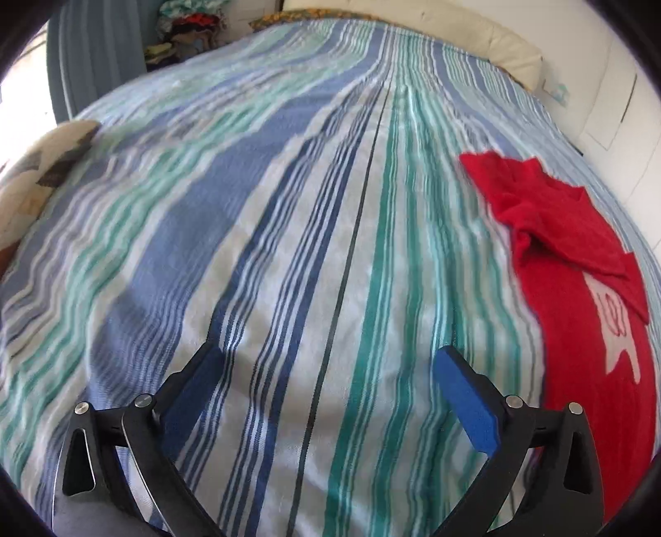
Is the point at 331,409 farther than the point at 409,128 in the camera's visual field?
No

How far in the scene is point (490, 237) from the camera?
0.17m

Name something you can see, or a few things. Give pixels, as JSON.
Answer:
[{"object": "red T-shirt", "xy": [578, 264]}, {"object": "patterned pillow", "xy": [37, 174]}]

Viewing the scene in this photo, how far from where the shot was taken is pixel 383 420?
0.10 m

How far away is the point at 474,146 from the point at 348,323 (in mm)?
322

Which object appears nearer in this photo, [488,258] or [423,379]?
[423,379]

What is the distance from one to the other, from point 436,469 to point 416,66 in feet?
3.99

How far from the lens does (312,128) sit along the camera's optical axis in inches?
9.26

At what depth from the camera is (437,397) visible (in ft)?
0.34

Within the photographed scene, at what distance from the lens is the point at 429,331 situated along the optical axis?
0.12m

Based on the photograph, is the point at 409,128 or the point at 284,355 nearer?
the point at 284,355

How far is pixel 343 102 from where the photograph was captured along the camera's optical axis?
0.981 feet

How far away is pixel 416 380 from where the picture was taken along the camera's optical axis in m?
0.11

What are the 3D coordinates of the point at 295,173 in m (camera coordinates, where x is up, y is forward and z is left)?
(0.074, 0.183, 0.022)

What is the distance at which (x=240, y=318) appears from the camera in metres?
0.12

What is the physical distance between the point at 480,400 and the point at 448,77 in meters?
1.19

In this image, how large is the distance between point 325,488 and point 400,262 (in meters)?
0.12

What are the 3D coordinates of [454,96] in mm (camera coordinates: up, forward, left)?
(540, 576, -405)
